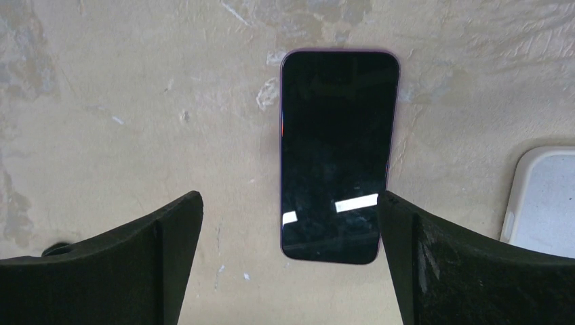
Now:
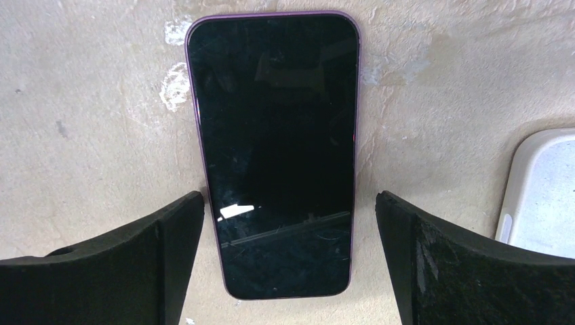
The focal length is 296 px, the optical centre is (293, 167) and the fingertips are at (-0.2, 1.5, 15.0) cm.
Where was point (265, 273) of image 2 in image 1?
[312, 238]
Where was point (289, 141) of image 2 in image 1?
[342, 137]
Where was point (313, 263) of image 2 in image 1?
[350, 234]
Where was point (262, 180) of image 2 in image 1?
[320, 165]
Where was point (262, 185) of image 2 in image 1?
[319, 168]
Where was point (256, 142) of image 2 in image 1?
[319, 136]
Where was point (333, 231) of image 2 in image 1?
[369, 210]
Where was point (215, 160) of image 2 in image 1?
[288, 146]
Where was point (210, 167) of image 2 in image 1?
[284, 151]
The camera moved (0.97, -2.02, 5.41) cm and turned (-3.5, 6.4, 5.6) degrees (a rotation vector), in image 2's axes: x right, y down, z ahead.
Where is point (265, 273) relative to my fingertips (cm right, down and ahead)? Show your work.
Match in image 1: (312, 238)
Lens distortion: small
Without the rotation = (312, 238) rotated by (3.5, -6.4, -5.6) degrees = (285, 218)
Disparity in y = 218 - 273 = -55 px
Pixels from centre = 218 - 167 = 51 px
Depth = (focal length * move down - pixels from centre * move ahead) / disparity = (296 * (-2.02) - 51 * 5.41) / (-55) = (-597.92 - 275.91) / (-55) = -873.83 / (-55) = 15.9 cm
Right of the camera = (x - centre x) * depth / focal length = (265 - 293) * 15.9 / 296 = -1.5 cm
Down from the camera = (y - centre y) * depth / focal length = (273 - 167) * 15.9 / 296 = 5.7 cm
Offset = (right, down, depth) - fingertips = (-1.5, 5.7, 15.9) - (-0.2, 1.5, 15.0) = (-1.3, 4.2, 0.9) cm
Between the fingers? no
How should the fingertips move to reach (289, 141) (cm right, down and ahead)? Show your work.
Match in image 1: (342, 137)
Lens distortion: small
Without the rotation = (342, 137) rotated by (3.5, -6.4, -5.6) degrees = (305, 116)
Disparity in y = 116 - 141 = -25 px
Pixels from centre = 116 - 167 = -51 px
Depth = (focal length * move down - pixels from centre * move ahead) / disparity = (296 * (-2.02) - (-51) * 5.41) / (-25) = (-597.92 - (-275.91)) / (-25) = -322.01 / (-25) = 12.9 cm
Right of the camera = (x - centre x) * depth / focal length = (289 - 293) * 12.9 / 296 = -0.2 cm
Down from the camera = (y - centre y) * depth / focal length = (141 - 167) * 12.9 / 296 = -1.1 cm
Offset = (right, down, depth) - fingertips = (-0.2, -1.1, 12.9) - (-0.2, 1.5, 15.0) = (0.0, -2.6, -2.1) cm
Between the fingers? no
